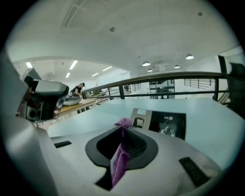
Let me know how far beyond the surface at (x=106, y=61) the surface at (x=169, y=90) sits along the viewing direction. Answer in centimetres. Round it. Don't use digits.
Answer:
three hundred twenty-six centimetres
Let me know how far beyond the surface at (x=115, y=57) the surface at (x=156, y=56) sits along the viewing direction. Answer in centimetres. Round it. Don't use digits.
Answer:
seventy-six centimetres
Let me know how far beyond the surface at (x=162, y=105) the surface at (x=124, y=68) sits along the viewing direction. Answer in centimetres. Round it. Don't use digits.
Answer:
three hundred sixty-three centimetres
Estimate the distance from the camera to the surface at (x=98, y=113). Answer in centimetres. Round it. Don't use digits.
Answer:
forty-six centimetres
